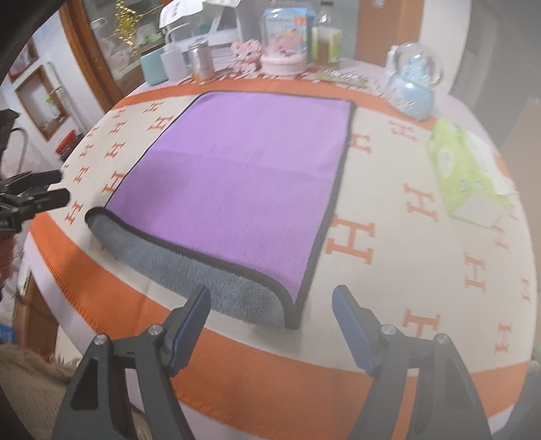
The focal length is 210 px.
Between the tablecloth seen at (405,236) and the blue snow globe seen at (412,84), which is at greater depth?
blue snow globe
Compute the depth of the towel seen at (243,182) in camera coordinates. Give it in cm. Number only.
22.3
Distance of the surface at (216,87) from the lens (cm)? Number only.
36.6
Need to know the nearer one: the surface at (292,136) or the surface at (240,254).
surface at (240,254)
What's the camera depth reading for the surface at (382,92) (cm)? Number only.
32.9
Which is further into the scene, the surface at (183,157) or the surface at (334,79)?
surface at (334,79)
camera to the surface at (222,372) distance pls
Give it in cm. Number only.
14.2
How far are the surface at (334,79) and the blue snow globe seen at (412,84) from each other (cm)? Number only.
17.8
